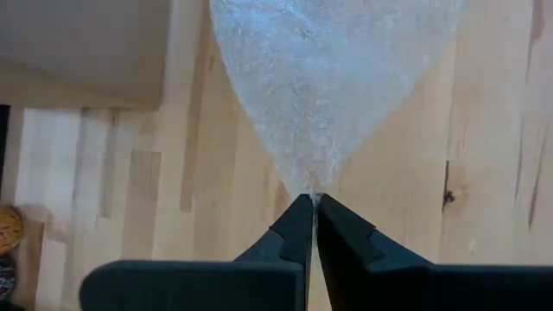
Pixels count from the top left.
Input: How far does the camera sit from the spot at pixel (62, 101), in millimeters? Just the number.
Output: 285
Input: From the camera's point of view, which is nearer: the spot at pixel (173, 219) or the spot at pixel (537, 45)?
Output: spot at pixel (537, 45)
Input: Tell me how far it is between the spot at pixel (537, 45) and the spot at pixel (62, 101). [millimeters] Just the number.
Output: 409
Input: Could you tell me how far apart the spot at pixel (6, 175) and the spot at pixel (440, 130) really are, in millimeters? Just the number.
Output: 492
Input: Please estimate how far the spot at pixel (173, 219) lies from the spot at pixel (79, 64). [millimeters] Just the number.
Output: 154
